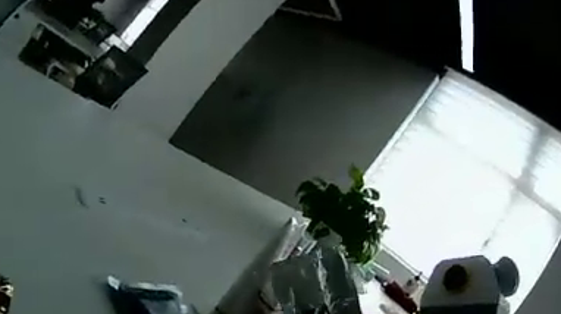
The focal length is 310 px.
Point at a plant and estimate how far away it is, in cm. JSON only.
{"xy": [342, 220], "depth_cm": 109.3}
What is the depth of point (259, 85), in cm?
347.5
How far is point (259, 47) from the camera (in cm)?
370.7
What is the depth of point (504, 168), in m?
2.27
